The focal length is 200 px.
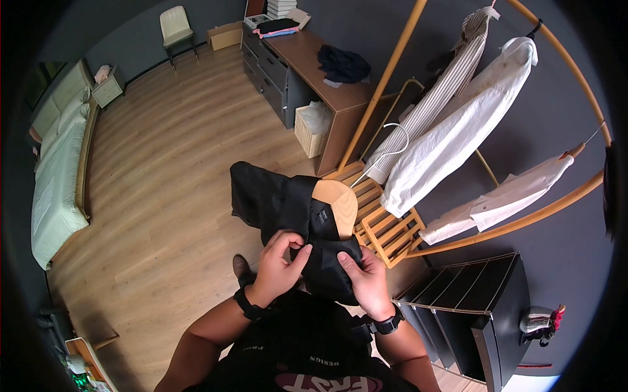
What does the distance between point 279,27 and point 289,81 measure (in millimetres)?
499

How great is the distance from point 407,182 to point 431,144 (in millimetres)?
171

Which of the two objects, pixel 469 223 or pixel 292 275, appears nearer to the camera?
pixel 292 275

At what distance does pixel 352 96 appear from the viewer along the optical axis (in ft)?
3.06

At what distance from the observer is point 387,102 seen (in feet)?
3.30

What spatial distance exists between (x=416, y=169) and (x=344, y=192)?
0.33 metres

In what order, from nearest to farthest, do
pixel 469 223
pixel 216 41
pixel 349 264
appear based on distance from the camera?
pixel 349 264, pixel 469 223, pixel 216 41

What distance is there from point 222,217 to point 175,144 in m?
0.84

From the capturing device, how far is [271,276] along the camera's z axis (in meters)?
0.32

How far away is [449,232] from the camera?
24.74 inches

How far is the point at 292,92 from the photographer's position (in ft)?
4.12

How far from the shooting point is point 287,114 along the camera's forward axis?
141.7 centimetres

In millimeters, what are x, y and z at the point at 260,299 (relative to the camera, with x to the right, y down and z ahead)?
(-93, 192, 313)

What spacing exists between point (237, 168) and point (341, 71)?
866mm

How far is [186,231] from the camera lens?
1206 millimetres

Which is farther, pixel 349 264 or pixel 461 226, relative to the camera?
pixel 461 226

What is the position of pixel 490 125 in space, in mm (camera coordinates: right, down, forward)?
(382, -143, 285)

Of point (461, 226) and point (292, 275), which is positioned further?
point (461, 226)

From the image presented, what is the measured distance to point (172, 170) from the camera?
1.36 meters

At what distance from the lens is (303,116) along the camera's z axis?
132.4 cm

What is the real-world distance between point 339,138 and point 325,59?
0.48 m

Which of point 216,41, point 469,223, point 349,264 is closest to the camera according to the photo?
point 349,264

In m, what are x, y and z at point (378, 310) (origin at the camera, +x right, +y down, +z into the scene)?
(0.112, 0.203, 0.290)
